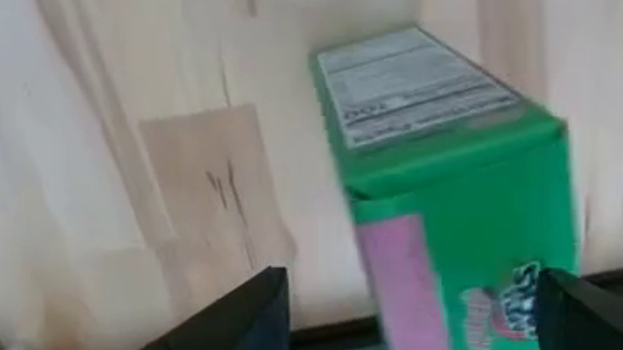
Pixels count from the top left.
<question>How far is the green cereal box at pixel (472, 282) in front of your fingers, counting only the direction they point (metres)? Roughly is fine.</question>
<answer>roughly 0.01 m</answer>
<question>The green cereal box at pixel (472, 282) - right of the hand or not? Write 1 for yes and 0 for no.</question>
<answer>1</answer>
